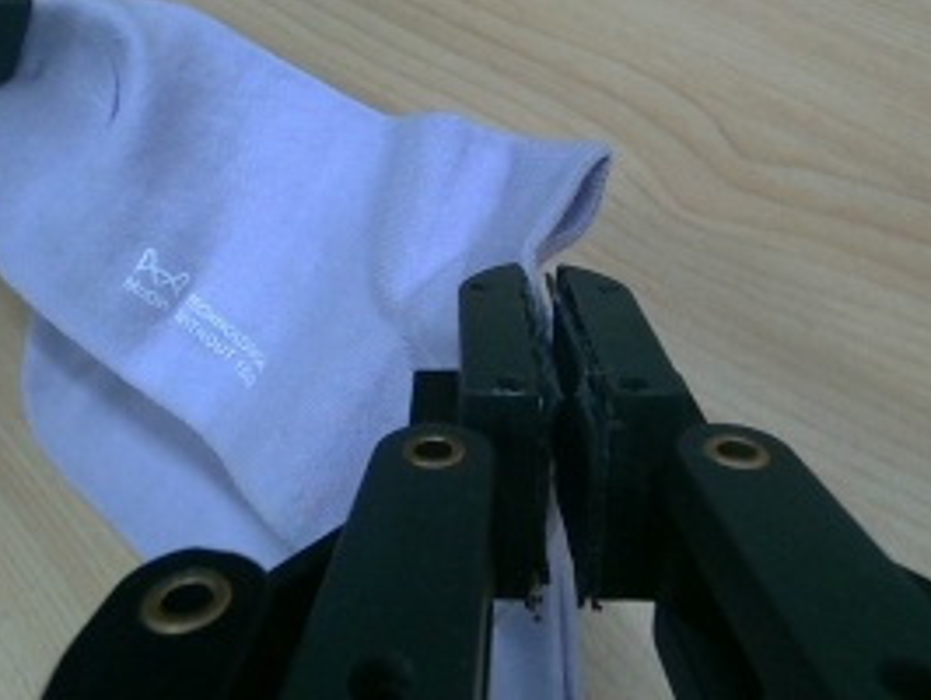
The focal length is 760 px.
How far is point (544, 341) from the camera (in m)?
0.096
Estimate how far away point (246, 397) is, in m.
0.154
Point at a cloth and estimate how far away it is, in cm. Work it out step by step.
Position in the image: (239, 229)
Endpoints: (134, 543), (291, 68)
Size in pixels = sqrt((291 - 134)**2 + (543 - 68)**2) = 500 px
Physical size ~ 12.0 cm
Depth = focal length * physical size / size in pixels = 760 * 12.0 / 500 = 18.2 cm
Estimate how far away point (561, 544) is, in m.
0.085
